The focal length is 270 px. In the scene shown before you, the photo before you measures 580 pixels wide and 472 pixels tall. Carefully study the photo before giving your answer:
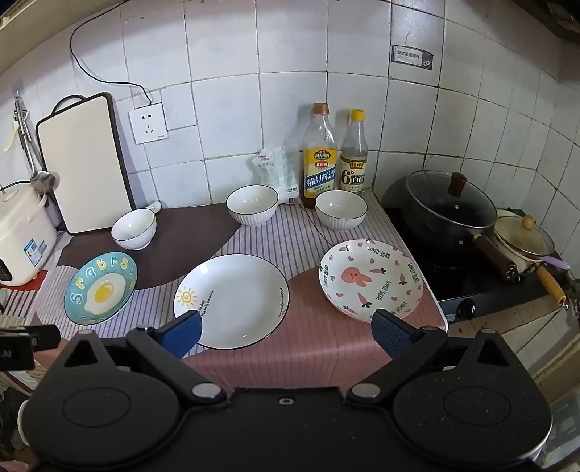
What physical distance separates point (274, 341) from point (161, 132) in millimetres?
508

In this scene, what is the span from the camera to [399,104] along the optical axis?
1.769ft

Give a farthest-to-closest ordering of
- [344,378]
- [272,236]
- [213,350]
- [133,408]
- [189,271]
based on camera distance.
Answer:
[272,236] > [189,271] > [344,378] > [213,350] > [133,408]

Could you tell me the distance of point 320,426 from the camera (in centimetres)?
4.6

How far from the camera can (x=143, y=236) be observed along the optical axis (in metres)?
0.507

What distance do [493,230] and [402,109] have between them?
14.26 inches

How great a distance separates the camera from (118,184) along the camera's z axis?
1.786 ft

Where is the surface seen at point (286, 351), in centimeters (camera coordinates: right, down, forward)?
(0.0, 14.6, 37.3)

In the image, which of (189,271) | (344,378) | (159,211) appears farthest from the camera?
(159,211)

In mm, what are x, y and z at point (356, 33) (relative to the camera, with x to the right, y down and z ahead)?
(154, -478, 426)

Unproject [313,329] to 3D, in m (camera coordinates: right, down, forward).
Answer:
(0.042, 0.119, 0.398)

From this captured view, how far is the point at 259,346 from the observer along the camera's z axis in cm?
37.8

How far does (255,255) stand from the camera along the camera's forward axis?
1.711ft

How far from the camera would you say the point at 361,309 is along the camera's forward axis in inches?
16.29

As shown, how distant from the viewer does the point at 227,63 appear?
447 mm

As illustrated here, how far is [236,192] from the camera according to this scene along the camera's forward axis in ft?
1.969

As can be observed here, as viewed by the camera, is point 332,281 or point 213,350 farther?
point 332,281

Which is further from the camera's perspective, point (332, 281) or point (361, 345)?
point (332, 281)

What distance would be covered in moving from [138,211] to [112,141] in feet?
0.606

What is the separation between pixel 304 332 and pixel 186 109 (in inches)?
20.21

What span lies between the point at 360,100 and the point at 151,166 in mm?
526

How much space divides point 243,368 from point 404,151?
2.073ft
